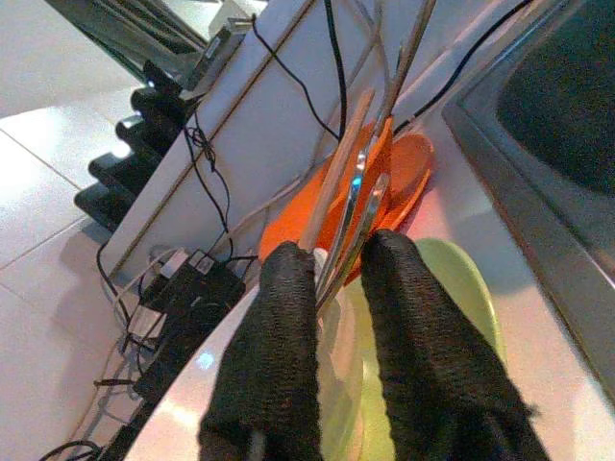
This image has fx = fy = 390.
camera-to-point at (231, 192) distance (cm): 58.5
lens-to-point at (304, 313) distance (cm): 7.0
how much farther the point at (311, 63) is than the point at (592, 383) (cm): 35.8
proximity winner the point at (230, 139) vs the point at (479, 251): point at (479, 251)
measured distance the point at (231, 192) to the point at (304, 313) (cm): 53.4
